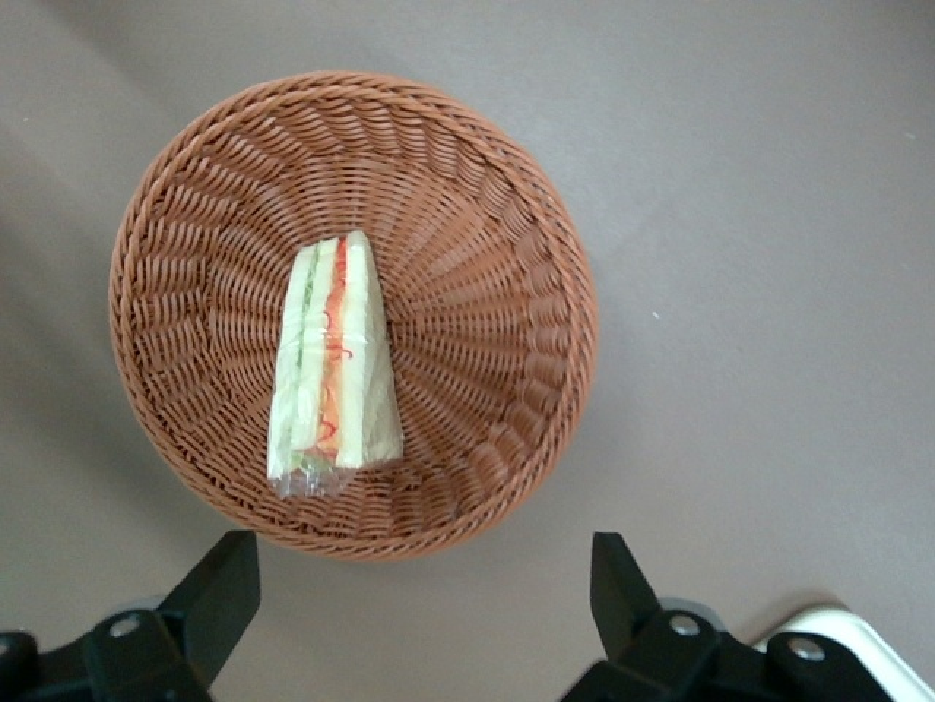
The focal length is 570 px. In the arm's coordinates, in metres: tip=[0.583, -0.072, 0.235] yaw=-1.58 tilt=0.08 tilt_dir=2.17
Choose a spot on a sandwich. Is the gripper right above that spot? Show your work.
Sandwich: at (333, 370)
Going straight down, the gripper lands at: (471, 369)
Error right in the picture ≈ -0.066 m
Error up in the picture ≈ 0.018 m
Picture right, in the arm's axes = (cos(yaw), sin(yaw)) = (cos(-1.58), sin(-1.58)) = (-0.009, -1.000)
Picture up, in the arm's axes = (-sin(yaw), cos(yaw)) = (1.000, -0.009)
Move = error right * picture right + error up * picture up = -0.066 * (-0.009, -1.000) + 0.018 * (1.000, -0.009) = (0.019, 0.066) m
Goal = tip + move = (0.583, -0.072) + (0.019, 0.066) = (0.602, -0.006) m
Distance to move = sqrt(0.019^2 + 0.066^2) = 0.069 m
Lined up (within 0.02 m)? 0.069 >= 0.02, so no
